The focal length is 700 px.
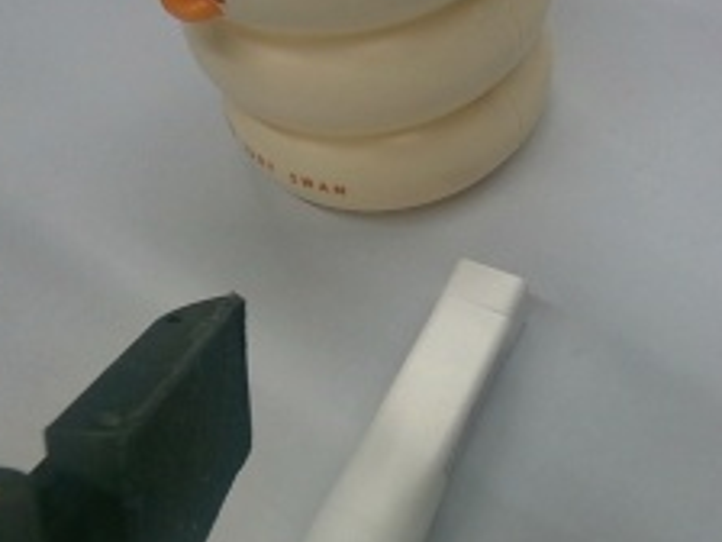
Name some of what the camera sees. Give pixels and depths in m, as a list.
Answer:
- white pen cap [417, 450]: 0.152 m
- holder [381, 62]: 0.163 m

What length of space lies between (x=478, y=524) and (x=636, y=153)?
0.121 meters

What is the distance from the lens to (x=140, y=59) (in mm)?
280

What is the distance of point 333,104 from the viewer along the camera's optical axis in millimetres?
171

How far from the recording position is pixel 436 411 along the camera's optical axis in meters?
0.156

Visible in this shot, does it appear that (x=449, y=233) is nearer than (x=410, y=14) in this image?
No

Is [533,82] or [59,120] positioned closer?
[533,82]

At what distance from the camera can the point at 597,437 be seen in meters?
0.165

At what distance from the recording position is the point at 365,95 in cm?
16.8

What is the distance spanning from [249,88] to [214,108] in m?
0.086

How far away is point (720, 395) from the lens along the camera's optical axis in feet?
0.537

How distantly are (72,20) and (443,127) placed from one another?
195 mm

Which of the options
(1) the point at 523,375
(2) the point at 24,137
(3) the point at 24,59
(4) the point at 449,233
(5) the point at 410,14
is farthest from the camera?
(3) the point at 24,59

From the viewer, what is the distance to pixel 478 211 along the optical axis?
20.9 cm

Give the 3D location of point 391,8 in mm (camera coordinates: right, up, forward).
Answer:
(7, 55, 149)

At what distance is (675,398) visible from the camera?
16.5 cm

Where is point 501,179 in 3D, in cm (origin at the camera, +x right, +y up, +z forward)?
(4.3, 2.8, 21.3)

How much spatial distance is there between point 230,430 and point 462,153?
0.120m
